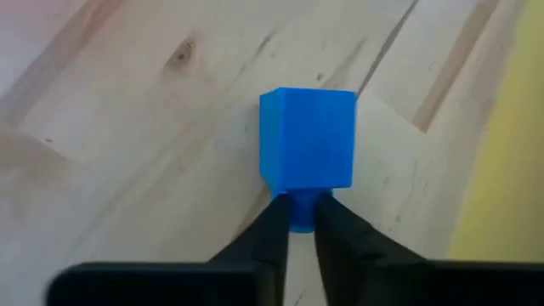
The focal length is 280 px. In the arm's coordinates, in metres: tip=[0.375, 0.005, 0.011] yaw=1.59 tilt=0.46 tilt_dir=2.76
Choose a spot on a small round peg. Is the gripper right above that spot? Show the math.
Small round peg: pixel (303, 211)
Spot straight below the gripper: (284, 198)
Gap right in the picture ≈ 0.000 m
Gap up in the picture ≈ -0.003 m
Picture right, in the arm's axes = (cos(yaw), sin(yaw)) = (cos(1.59), sin(1.59)) = (-0.019, 1.000)
Picture up, in the arm's axes = (-sin(yaw), cos(yaw)) = (-1.000, -0.019)
Move = gap right · picture right + gap up · picture up = 0.000 · (-0.019, 1.000) + (-0.003) · (-1.000, -0.019) = (0.003, 0.000) m
New position = tip + move = (0.375, 0.005) + (0.003, 0.000) = (0.378, 0.005) m
Length of the move = √(0.003² + 0.000²) = 0.003 m
Lined up (within 0.02 m)? 0.003 < 0.02, so yes
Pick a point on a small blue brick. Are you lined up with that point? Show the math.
Small blue brick: pixel (307, 139)
Spot straight below the gripper: (284, 198)
Gap right in the picture ≈ 0.000 m
Gap up in the picture ≈ 0.024 m
Picture right, in the arm's axes = (cos(yaw), sin(yaw)) = (cos(1.59), sin(1.59)) = (-0.019, 1.000)
Picture up, in the arm's axes = (-sin(yaw), cos(yaw)) = (-1.000, -0.019)
Move = gap right · picture right + gap up · picture up = 0.000 · (-0.019, 1.000) + 0.024 · (-1.000, -0.019) = (-0.024, 0.000) m
New position = tip + move = (0.375, 0.005) + (-0.024, 0.000) = (0.351, 0.005) m
Length of the move = √((-0.024)² + 0.000²) = 0.024 m
Lined up (within 0.02 m)? 0.024 ≥ 0.02, so no
